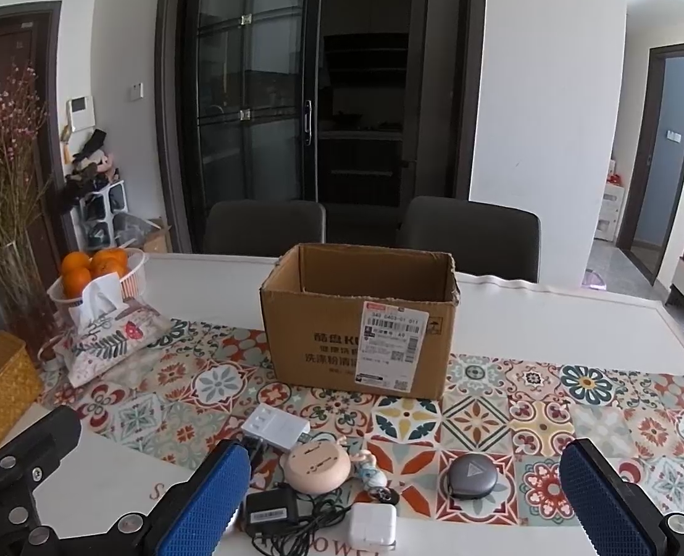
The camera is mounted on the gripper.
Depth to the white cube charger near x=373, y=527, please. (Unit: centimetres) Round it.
30 cm, roughly.
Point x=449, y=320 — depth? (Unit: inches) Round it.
Depth: 16 in.
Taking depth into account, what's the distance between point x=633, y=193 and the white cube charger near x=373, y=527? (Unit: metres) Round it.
Somewhere around 3.96 m.
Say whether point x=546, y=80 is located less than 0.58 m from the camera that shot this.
no
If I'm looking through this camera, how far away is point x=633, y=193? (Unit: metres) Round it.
The camera is 2.87 m from point x=633, y=193.
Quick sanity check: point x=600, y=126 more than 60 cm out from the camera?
yes
